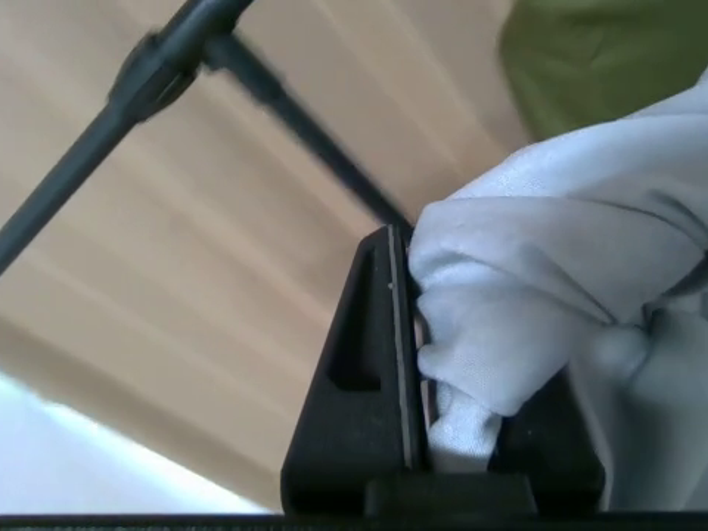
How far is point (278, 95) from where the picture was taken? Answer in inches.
11.7
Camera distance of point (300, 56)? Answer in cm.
58.0
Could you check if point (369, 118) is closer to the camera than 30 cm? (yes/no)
No.
